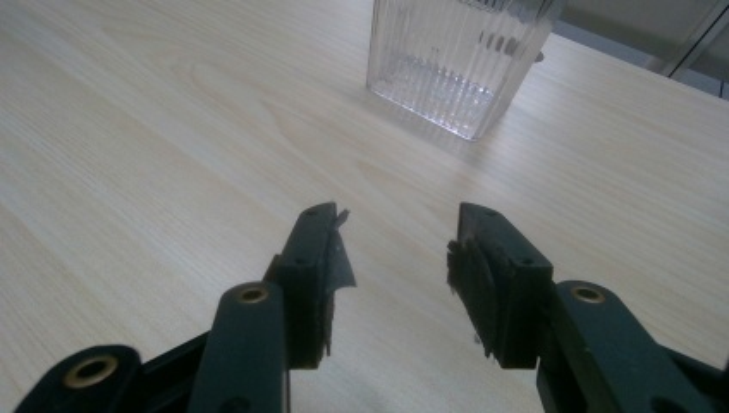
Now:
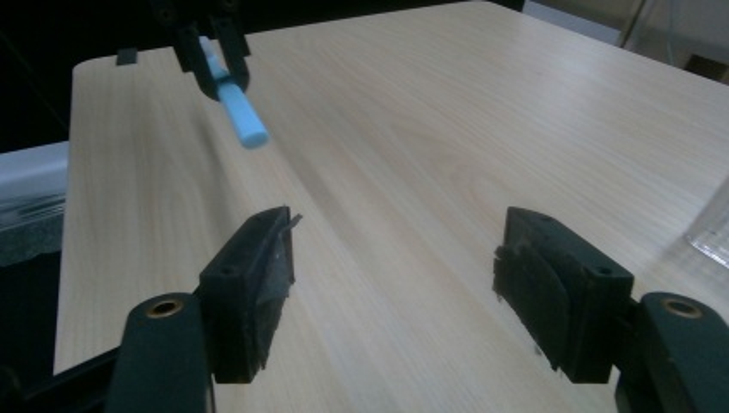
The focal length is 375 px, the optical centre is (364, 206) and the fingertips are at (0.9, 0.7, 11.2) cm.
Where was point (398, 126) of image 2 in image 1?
[110, 28]
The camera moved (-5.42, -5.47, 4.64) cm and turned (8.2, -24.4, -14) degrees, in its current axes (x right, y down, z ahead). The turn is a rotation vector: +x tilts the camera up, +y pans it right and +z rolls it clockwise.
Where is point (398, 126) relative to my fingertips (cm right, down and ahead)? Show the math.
Match in image 1: (110, 28)
Lens distortion: small
With the camera's turn undone = (110, 28) rotated by (-8.2, 24.4, 14) degrees = (339, 82)
Shift in x = 339 - 398 = -59 px
Pixels from centre = 339 - 364 = -25 px
Depth = (focal length * move right - pixels from centre * move ahead) / shift = (375 * (-5.42) - (-25) * 4.64) / (-59) = (-2032.5 - (-116)) / (-59) = -1916.5 / (-59) = 32.5 cm
Right of the camera = (x - centre x) * depth / focal length = (398 - 364) * 32.5 / 375 = 2.9 cm
Down from the camera = (y - centre y) * depth / focal length = (126 - 206) * 32.5 / 375 = -6.9 cm
From the fingertips = (right, down, depth) - fingertips = (2.9, -6.9, 32.5) - (0.9, 0.7, 11.2) = (2.0, -7.6, 21.3) cm
If I closed now, would that point be between the fingertips? no
